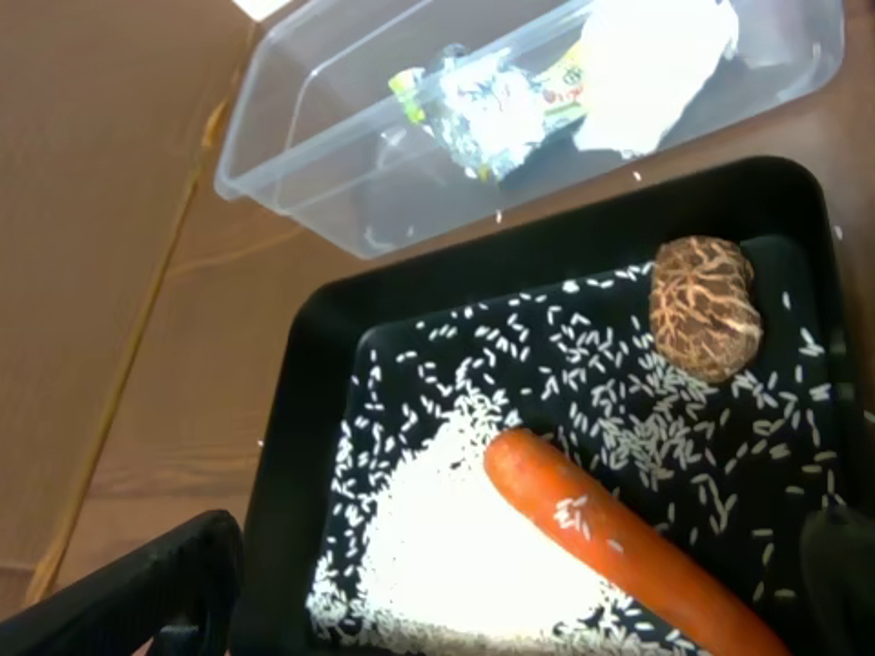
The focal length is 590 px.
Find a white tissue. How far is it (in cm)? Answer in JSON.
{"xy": [657, 44], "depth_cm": 23.6}
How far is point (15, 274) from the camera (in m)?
0.457
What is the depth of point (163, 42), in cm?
59.1
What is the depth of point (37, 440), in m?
0.451
